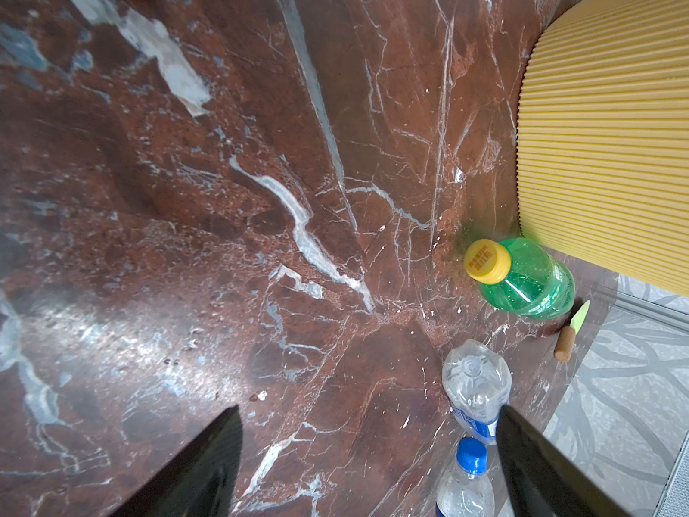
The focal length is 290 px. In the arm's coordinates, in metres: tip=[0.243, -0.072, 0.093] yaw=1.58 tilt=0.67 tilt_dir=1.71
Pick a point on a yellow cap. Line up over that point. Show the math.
Yellow cap: at (485, 257)
Going straight down, the gripper lands at: (266, 308)
Offset right in the picture ~ 0.150 m
Offset up in the picture ~ 0.003 m
Picture right, in the arm's axes = (cos(yaw), sin(yaw)) = (cos(1.58), sin(1.58)) = (-0.009, 1.000)
Picture up, in the arm's axes = (-sin(yaw), cos(yaw)) = (-1.000, -0.009)
Move = offset right * picture right + offset up * picture up = 0.150 * (-0.009, 1.000) + 0.003 * (-1.000, -0.009) = (-0.004, 0.150) m
Goal = tip + move = (0.243, -0.072) + (-0.004, 0.150) = (0.239, 0.078) m
Distance to move = sqrt((-0.004)**2 + 0.150**2) = 0.150 m
Lined up to begin with (within 0.02 m)? 0.150 >= 0.02, so no
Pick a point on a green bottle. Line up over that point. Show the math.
Green bottle: at (526, 282)
Going straight down, the gripper lands at: (266, 308)
Offset right in the picture ~ 0.189 m
Offset up in the picture ~ -0.022 m (measured in the arm's xy plane; from this camera angle, the point appears above the landing spot)
Picture right, in the arm's axes = (cos(yaw), sin(yaw)) = (cos(1.58), sin(1.58)) = (-0.009, 1.000)
Picture up, in the arm's axes = (-sin(yaw), cos(yaw)) = (-1.000, -0.009)
Move = offset right * picture right + offset up * picture up = 0.189 * (-0.009, 1.000) + (-0.022) * (-1.000, -0.009) = (0.020, 0.189) m
Goal = tip + move = (0.243, -0.072) + (0.020, 0.189) = (0.263, 0.117) m
Distance to move = sqrt(0.020**2 + 0.189**2) = 0.190 m
Lined up to begin with (within 0.02 m)? 0.190 >= 0.02, so no
